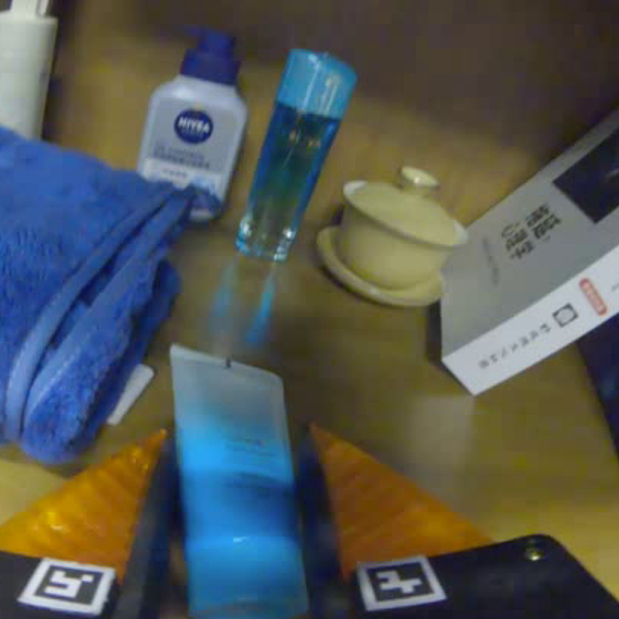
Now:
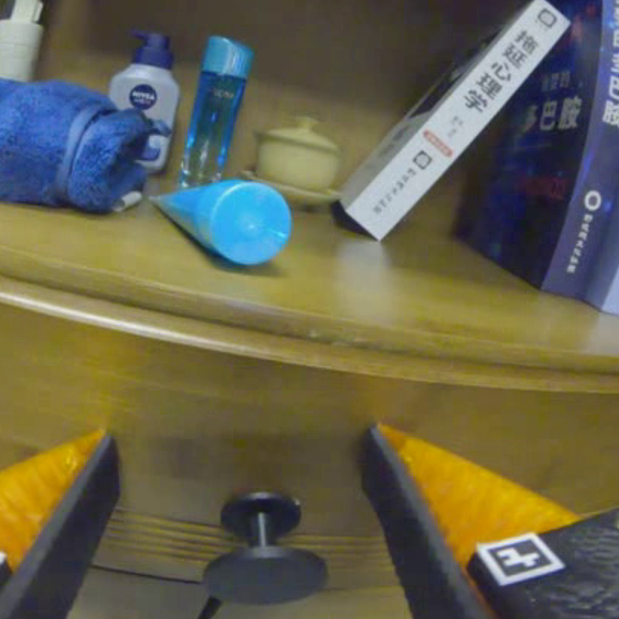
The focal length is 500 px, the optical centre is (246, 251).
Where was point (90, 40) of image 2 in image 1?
[133, 21]
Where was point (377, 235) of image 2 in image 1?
[473, 391]
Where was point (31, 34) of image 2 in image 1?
[37, 34]
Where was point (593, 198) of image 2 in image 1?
out of view
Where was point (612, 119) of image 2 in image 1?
out of view
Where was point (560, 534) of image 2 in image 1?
on the gripper
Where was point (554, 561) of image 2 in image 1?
on the gripper
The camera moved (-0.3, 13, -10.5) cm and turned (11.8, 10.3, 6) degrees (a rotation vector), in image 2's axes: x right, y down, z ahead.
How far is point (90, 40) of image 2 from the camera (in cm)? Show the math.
Same point in image 1: (133, 21)
Lens distortion: too large to triangulate
Estimated depth ≈ 43.8 cm
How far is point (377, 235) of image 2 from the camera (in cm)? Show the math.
Same point in image 1: (473, 391)
Lens distortion: too large to triangulate
Estimated depth ≈ 32.5 cm
